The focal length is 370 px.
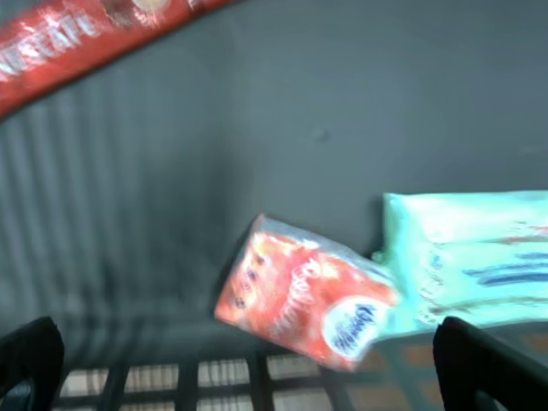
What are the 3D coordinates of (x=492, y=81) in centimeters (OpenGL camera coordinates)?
(10.7, 6.1, -18.8)

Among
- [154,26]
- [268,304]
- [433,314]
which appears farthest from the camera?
[433,314]

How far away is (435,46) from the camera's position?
17.9cm

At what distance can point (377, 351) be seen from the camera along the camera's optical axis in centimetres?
19.2

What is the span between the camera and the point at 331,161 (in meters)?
0.188

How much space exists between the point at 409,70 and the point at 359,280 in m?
0.102

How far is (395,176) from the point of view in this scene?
19.5 centimetres

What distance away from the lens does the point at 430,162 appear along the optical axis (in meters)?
0.195

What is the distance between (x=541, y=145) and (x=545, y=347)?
108mm

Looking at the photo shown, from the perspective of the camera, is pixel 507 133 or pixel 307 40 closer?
pixel 307 40

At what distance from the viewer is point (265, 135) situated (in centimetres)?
18.0

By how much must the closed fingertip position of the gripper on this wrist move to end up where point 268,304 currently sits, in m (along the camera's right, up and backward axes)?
(0.004, -0.012, -0.077)

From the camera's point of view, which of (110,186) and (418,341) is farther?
(418,341)

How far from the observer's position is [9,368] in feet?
0.235

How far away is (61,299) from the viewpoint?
0.187 m

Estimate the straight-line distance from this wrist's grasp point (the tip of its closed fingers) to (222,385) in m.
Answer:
0.098

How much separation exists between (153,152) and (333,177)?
9.0cm

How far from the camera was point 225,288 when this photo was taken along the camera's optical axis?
196 millimetres

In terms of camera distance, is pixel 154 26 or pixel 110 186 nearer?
pixel 154 26

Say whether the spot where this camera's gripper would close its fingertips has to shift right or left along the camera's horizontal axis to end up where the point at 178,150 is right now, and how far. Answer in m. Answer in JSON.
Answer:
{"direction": "left", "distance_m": 0.039}

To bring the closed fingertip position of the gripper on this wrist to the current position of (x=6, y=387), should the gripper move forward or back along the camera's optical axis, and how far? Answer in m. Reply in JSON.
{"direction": "back", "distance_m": 0.024}

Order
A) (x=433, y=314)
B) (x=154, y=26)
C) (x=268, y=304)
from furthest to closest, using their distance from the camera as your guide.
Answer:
1. (x=433, y=314)
2. (x=268, y=304)
3. (x=154, y=26)

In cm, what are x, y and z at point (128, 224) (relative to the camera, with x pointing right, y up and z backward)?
(-7.3, -0.9, -18.2)

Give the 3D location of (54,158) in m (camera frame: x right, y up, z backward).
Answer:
(-0.103, 0.022, -0.167)

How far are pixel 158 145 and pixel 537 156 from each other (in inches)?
7.72

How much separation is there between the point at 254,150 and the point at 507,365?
0.134 m

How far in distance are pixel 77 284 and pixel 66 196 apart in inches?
1.87
